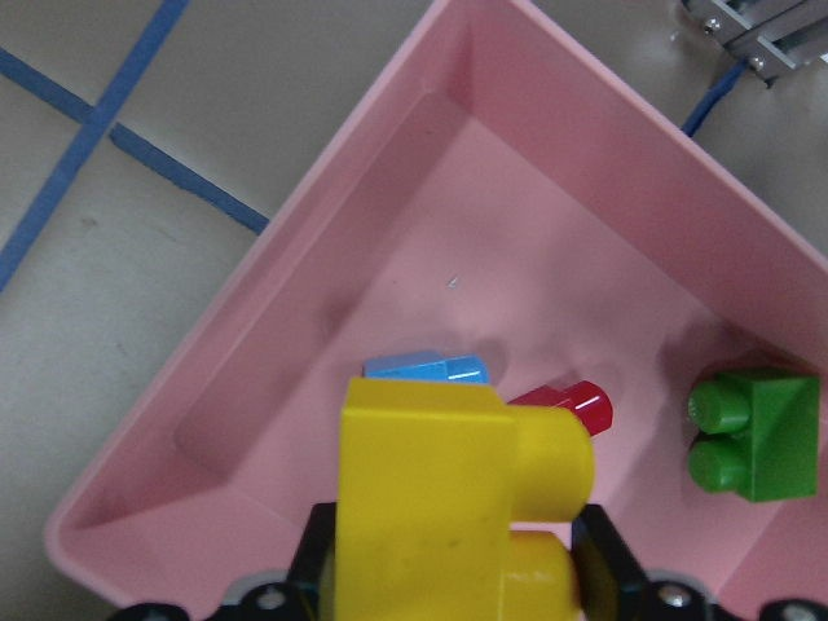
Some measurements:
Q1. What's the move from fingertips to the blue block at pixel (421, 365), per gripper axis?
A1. Left by 1.2 centimeters / up by 2.0 centimeters / forward by 12.0 centimeters

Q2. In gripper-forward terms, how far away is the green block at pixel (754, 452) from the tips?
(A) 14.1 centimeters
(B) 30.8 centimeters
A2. A

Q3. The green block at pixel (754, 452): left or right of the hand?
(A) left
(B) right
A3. B

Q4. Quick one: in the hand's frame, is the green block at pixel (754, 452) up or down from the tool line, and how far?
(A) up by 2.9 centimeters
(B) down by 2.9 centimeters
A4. B

